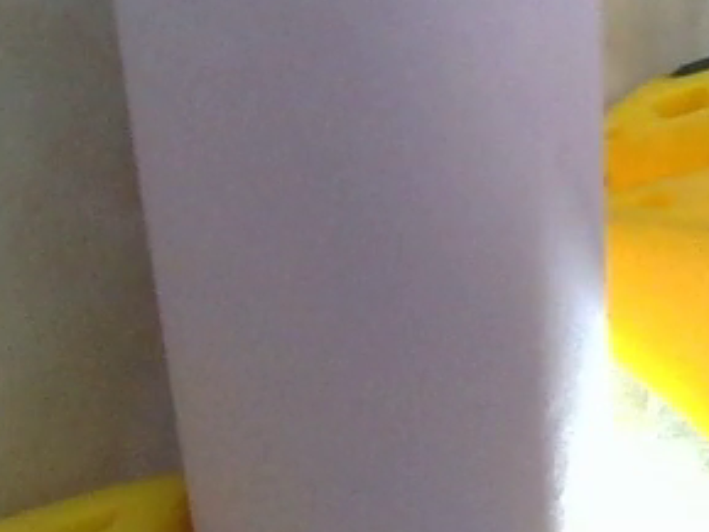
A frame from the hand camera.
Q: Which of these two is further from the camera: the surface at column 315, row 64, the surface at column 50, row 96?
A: surface at column 50, row 96
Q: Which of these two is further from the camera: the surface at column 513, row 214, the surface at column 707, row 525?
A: surface at column 707, row 525
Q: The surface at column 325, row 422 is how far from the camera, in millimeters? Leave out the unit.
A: 75
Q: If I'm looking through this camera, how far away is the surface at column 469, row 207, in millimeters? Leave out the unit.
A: 69
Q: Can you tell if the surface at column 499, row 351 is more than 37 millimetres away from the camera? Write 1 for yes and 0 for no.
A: 1
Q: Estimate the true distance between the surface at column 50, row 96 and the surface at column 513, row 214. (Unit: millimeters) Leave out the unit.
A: 44
